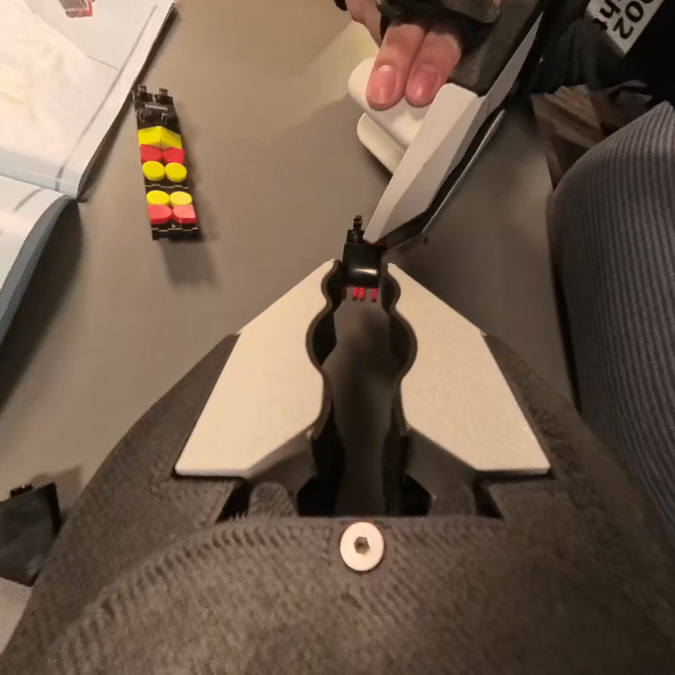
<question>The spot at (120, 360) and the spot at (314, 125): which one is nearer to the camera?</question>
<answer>spot at (120, 360)</answer>
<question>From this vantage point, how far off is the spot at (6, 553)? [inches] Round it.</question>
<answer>4</answer>
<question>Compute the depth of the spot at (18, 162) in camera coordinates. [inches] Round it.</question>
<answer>5</answer>
